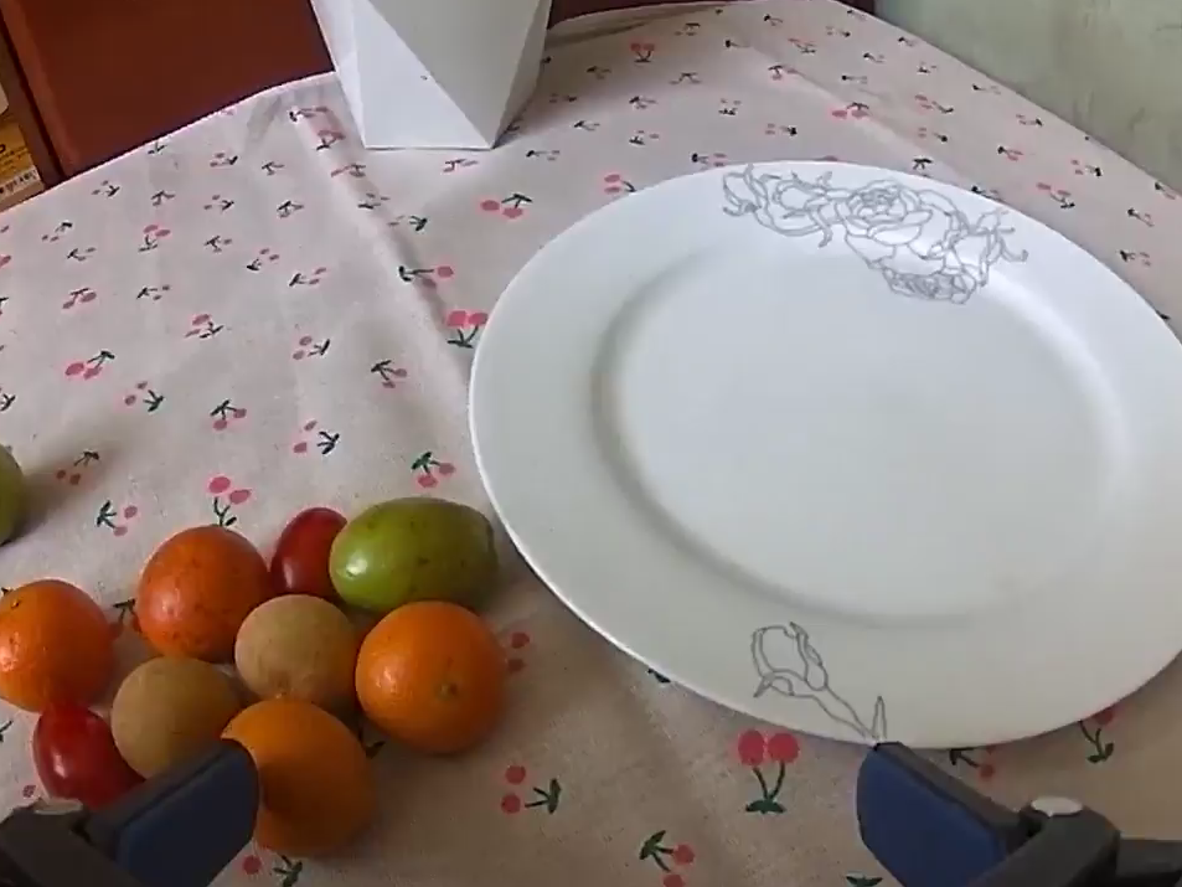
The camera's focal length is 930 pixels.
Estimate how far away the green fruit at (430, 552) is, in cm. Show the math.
Physical span: about 3.6 cm
Edge pixels: (329, 563), (497, 545)
Apparent span = sqrt((497 - 329)^2 + (563 - 545)^2) = 169 px
Distance from the camera = focal length * physical span / apparent span = 930 * 3.6 / 169 = 19.8 cm
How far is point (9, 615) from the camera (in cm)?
18.1
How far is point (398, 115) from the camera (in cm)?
32.9
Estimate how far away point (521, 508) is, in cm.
20.4
